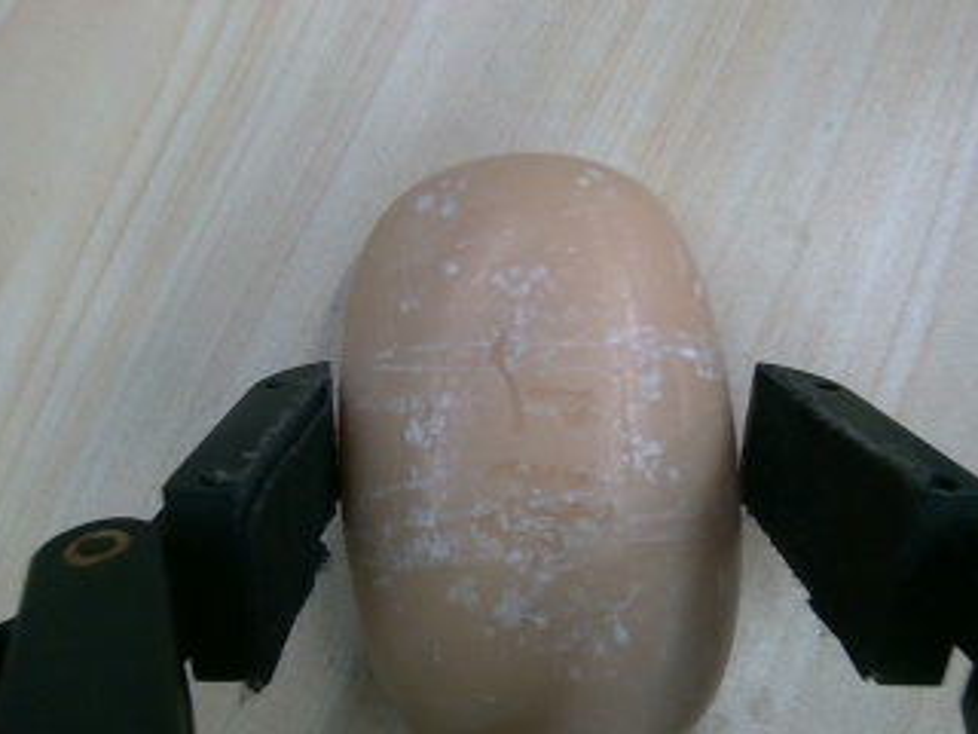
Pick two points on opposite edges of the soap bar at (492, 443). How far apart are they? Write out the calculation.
Physical size ≈ 5.0 cm
Edge pixels: (340, 443), (735, 443)
Apparent size = 735 − 340 = 395 px
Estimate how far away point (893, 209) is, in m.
0.120
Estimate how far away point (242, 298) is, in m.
0.122
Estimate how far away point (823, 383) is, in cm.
8.8
